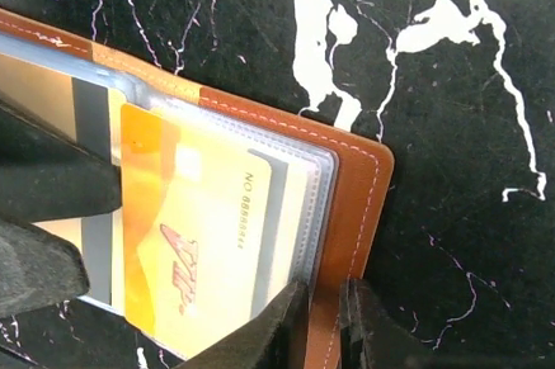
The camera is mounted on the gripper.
find the forward offset of the card holder at [328, 175] from the fingertips along the approach axis
Use cm.
1.5
find the forward offset of the yellow credit card at [194, 185] from the fingertips along the approach axis
Use cm.
2.4
Left or right: where is the yellow credit card at [194, 185] relative to the jaws?
left
